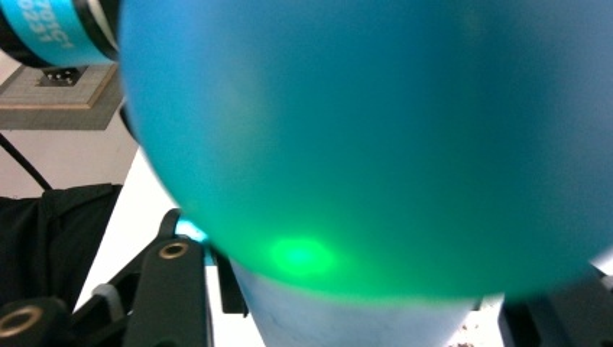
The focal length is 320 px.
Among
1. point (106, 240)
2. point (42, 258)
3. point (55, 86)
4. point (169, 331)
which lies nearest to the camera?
point (169, 331)

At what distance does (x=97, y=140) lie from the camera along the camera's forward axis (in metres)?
1.421

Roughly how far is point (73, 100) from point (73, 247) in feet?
5.296

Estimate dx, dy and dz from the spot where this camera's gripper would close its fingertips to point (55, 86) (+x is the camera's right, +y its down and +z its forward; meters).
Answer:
(-1.350, -0.474, 1.558)

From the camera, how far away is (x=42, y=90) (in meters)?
1.650

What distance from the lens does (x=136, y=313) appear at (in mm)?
57

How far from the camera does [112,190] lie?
405 mm

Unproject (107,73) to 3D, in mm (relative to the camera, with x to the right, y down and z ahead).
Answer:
(-1111, -562, 1749)

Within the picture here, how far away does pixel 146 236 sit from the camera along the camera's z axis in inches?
9.04

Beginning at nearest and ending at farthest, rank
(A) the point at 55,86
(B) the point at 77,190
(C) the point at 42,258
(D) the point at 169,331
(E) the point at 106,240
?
(D) the point at 169,331 → (E) the point at 106,240 → (C) the point at 42,258 → (B) the point at 77,190 → (A) the point at 55,86

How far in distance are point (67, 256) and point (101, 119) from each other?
4.665ft

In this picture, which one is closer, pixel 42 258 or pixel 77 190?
pixel 42 258

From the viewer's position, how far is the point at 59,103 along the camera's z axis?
62.11 inches

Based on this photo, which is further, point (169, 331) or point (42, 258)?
point (42, 258)

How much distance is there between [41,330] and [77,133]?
1752 mm

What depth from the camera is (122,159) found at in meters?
1.344

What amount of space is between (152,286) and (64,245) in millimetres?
378

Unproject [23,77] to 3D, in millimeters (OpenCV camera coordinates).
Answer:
(-1560, -530, 1727)

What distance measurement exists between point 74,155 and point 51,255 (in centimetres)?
128.1

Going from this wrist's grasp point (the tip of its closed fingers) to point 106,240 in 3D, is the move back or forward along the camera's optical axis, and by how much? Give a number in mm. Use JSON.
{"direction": "forward", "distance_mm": 116}

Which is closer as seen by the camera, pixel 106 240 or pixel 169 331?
pixel 169 331

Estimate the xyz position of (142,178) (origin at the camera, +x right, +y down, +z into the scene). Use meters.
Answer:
(-0.138, 0.005, 0.264)

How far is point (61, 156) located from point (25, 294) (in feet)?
4.386

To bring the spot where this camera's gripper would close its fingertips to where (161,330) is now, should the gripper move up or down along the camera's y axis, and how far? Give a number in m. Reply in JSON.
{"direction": "down", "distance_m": 0.021}

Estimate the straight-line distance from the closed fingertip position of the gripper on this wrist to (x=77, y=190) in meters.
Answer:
0.419

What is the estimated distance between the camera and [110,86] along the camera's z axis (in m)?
1.685

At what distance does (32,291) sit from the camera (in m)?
0.315
